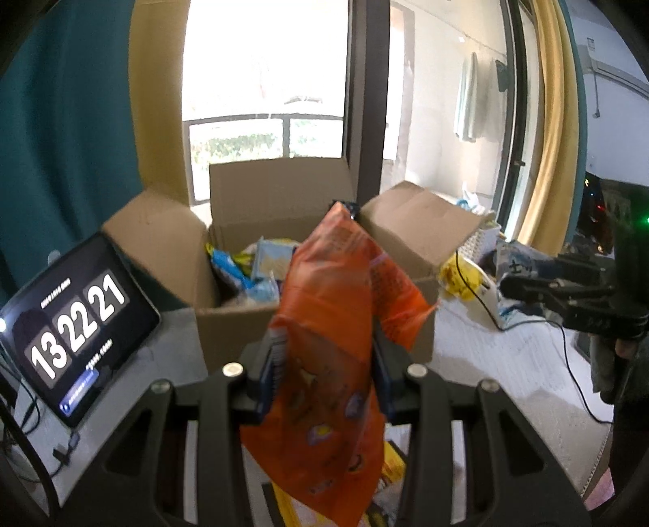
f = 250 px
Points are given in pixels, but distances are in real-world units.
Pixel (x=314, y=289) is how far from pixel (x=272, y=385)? About 4.2 centimeters.
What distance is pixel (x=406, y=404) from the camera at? I'd estimate 6.7 centimeters.
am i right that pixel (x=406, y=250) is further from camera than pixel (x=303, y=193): no
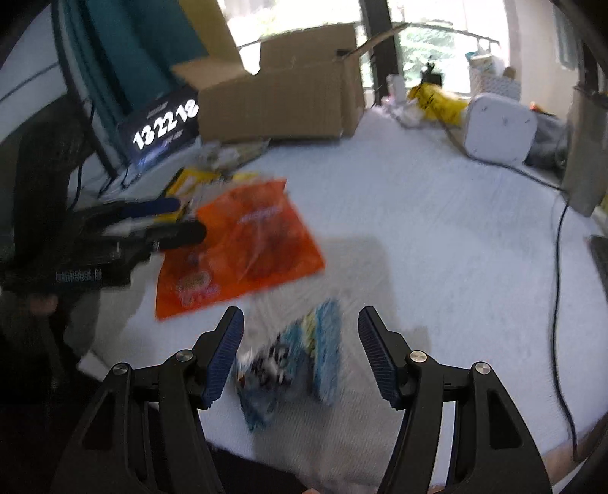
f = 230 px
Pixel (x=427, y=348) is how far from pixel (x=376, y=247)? About 9.0 centimeters.
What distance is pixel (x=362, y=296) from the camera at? I'd estimate 15.6 centimeters.
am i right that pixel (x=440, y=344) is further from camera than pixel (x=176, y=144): no
